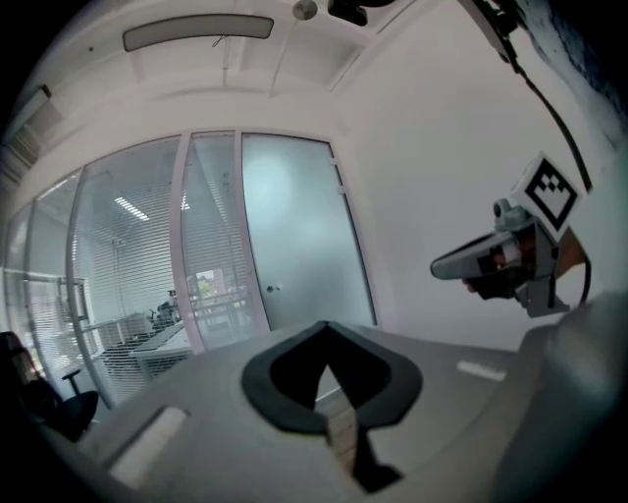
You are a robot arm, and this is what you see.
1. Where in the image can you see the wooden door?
I can't answer that: there isn't a wooden door in the photo.
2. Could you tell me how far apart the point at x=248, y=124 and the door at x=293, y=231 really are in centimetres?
98.5 centimeters.
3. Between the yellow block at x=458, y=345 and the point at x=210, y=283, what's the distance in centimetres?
I don't see the yellow block anywhere in the frame.
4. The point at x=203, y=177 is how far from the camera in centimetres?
74.5 centimeters.
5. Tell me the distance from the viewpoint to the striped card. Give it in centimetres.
There isn't a striped card in this view.
